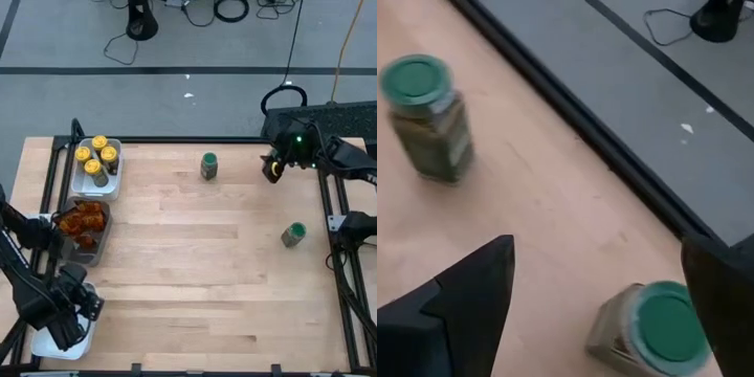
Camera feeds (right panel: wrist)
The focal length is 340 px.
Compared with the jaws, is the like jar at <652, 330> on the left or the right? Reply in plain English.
The like jar at <652, 330>? right.
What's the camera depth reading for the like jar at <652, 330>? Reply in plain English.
6.5 in, roughly.
